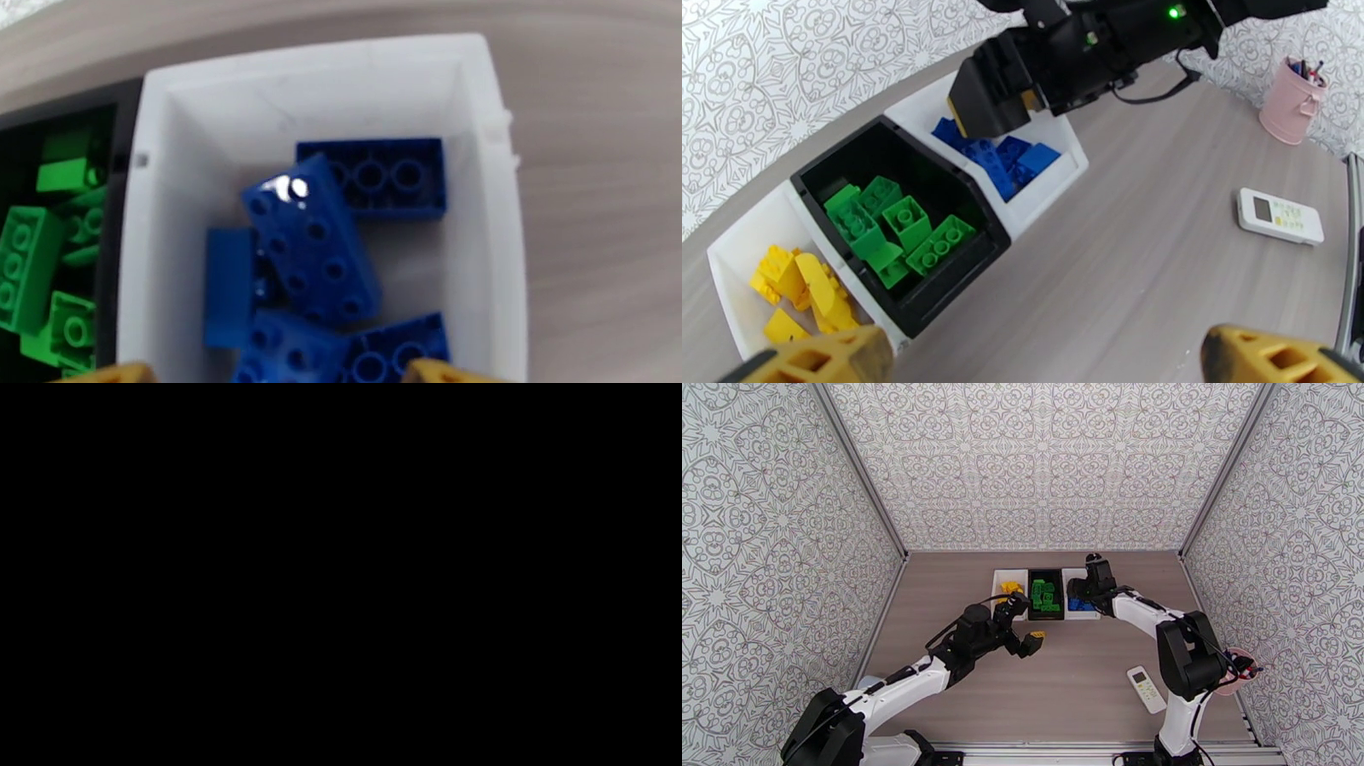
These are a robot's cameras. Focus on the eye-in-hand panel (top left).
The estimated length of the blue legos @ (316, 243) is 6 centimeters.
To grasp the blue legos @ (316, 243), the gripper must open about 3 centimeters.
